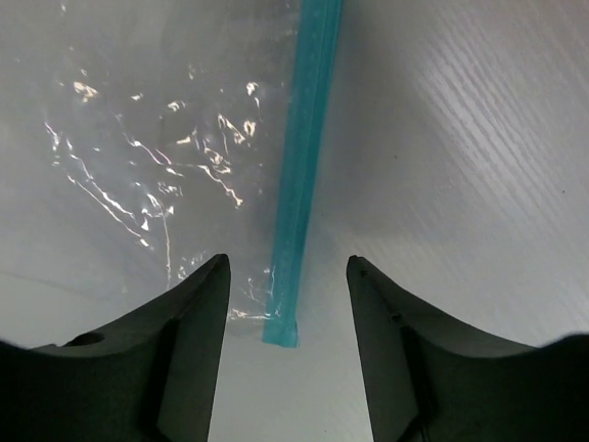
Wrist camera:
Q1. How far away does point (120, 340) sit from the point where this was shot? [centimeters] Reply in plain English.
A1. The range from the camera to point (120, 340) is 7.3 centimeters.

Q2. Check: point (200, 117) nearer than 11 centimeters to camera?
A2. no

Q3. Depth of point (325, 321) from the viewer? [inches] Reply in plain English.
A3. The camera is separated from point (325, 321) by 7.4 inches.

